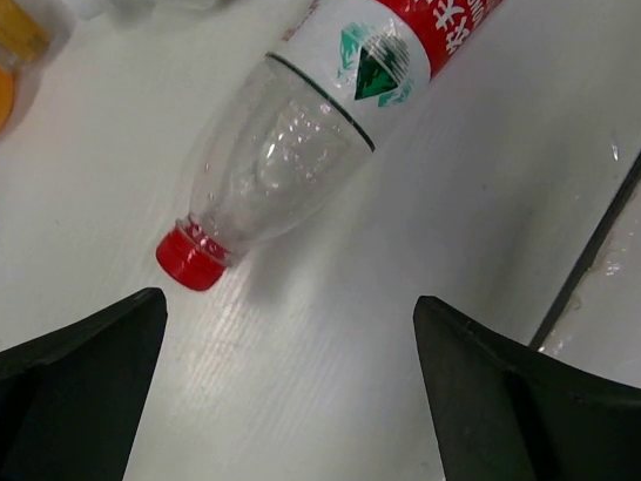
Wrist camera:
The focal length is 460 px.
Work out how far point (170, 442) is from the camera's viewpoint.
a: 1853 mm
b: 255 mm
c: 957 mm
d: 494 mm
b
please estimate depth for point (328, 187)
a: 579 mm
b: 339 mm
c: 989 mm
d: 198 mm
d
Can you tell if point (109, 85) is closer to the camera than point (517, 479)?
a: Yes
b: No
b
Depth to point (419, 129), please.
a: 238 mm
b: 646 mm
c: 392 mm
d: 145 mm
a
